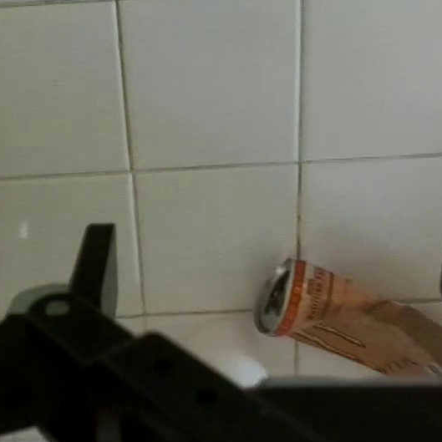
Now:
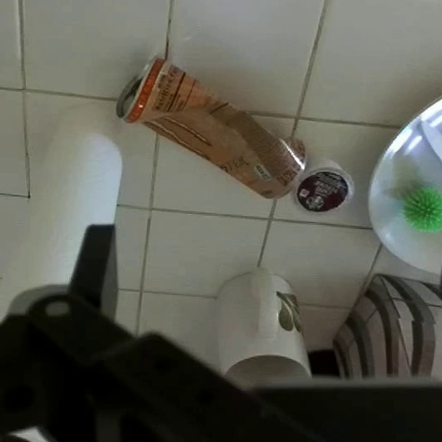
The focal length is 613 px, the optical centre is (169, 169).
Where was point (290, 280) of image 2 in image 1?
out of view
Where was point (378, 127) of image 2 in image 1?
out of view
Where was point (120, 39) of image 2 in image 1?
[247, 246]
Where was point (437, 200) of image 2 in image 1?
out of view
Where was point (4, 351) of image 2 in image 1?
on the gripper
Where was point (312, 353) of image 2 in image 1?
out of view
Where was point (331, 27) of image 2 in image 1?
out of view
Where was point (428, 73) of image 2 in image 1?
out of view
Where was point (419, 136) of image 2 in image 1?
out of view
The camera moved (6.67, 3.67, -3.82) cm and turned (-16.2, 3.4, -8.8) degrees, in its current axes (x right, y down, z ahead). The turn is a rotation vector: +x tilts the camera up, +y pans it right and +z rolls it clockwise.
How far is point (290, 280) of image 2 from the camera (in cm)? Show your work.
In image 1: out of view, so can't triangulate
Depth by eye ≈ 62.2 cm
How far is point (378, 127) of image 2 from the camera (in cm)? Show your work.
In image 1: out of view, so can't triangulate
Depth by eye ≈ 51.0 cm
